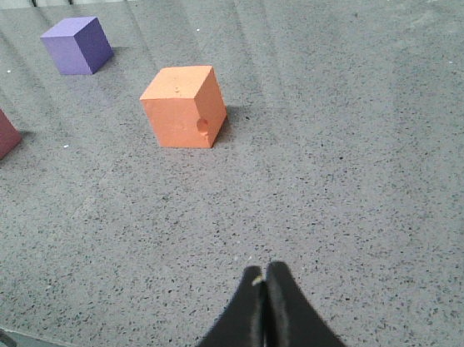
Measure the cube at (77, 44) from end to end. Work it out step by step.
Physical size ≈ 9.0 cm
Edges: (63, 19), (94, 73)
Size in pixels = √((94 − 63)² + (73 − 19)²) = 62 px
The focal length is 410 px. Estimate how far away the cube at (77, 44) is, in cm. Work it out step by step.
Distance = focal length × physical size / size in pixels = 410 × 9.0 / 62 = 59.5 cm
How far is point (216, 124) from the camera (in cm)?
43.9
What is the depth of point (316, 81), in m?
0.485
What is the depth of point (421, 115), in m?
0.407
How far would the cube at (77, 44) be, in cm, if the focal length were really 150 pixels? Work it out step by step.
Distance = focal length × physical size / size in pixels = 150 × 9.0 / 62 = 21.8 cm
